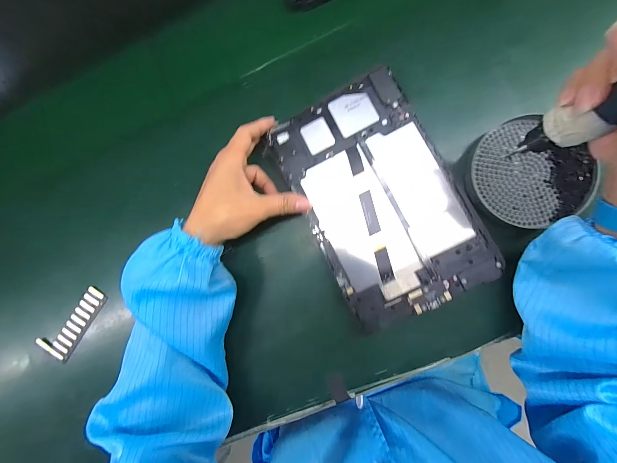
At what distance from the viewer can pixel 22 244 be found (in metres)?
0.695

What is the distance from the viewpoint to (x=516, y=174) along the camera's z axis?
274 mm

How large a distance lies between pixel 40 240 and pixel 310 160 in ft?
2.877

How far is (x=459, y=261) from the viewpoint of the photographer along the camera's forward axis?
0.844ft

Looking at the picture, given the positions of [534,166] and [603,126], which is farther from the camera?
[534,166]

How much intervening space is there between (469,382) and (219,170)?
1.490 feet

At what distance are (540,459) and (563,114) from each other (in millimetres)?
255

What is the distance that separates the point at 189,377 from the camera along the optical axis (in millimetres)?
242

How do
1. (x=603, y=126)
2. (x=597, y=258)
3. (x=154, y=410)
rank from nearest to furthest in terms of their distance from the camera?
(x=603, y=126) → (x=597, y=258) → (x=154, y=410)

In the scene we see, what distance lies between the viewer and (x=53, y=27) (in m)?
0.410

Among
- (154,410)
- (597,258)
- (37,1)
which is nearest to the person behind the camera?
(597,258)

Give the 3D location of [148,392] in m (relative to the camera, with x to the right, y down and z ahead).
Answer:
(-0.139, 0.139, 0.229)

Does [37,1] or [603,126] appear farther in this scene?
[37,1]

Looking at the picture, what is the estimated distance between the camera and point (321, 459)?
269 millimetres

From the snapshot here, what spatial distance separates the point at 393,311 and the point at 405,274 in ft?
0.129

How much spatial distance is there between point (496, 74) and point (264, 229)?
303mm

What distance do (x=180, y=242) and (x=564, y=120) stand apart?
29.8cm

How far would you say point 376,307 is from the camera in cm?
26.3

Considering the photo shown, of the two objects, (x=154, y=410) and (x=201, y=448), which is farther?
(x=201, y=448)

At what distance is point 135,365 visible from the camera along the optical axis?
23.2cm

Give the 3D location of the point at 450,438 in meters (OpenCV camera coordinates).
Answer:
(0.138, 0.200, 0.256)

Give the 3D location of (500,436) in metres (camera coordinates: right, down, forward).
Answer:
(0.166, 0.177, 0.229)

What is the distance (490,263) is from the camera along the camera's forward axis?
0.831ft
